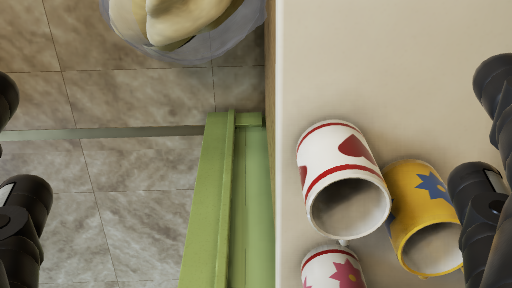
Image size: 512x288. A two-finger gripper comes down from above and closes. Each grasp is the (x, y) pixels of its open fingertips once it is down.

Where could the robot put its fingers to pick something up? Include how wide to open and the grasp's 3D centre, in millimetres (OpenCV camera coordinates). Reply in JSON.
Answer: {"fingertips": [[294, 200], [391, 172]], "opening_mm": 90, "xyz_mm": [78, 39, 392]}

